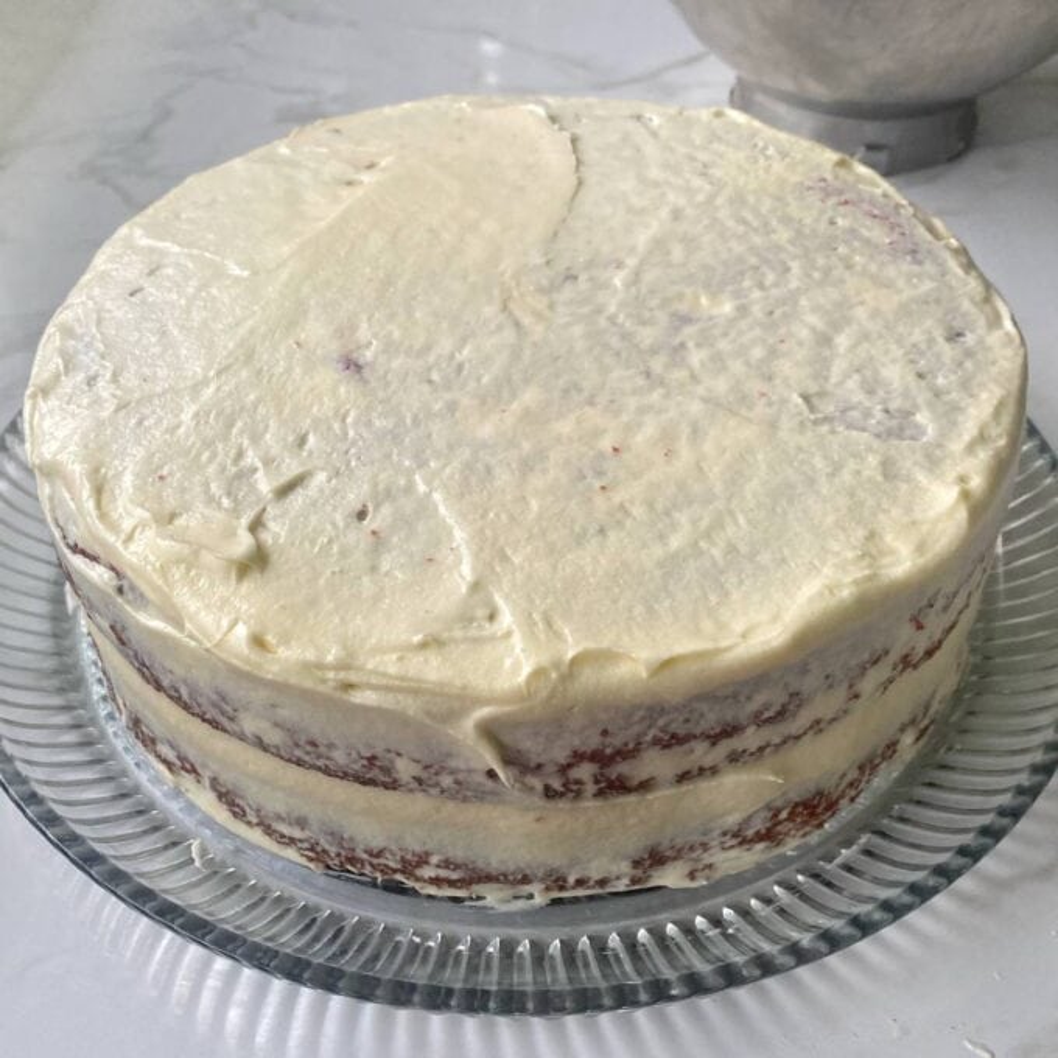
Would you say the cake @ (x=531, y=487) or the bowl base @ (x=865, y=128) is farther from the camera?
The bowl base
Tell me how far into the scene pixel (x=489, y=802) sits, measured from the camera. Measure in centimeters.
About 54.6 cm
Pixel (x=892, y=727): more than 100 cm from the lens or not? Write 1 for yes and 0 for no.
0
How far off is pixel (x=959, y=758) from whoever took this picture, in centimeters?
About 59.7 cm
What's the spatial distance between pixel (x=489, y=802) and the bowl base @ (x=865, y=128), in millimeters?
About 411 mm
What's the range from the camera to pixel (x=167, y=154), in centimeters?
About 92.9 cm
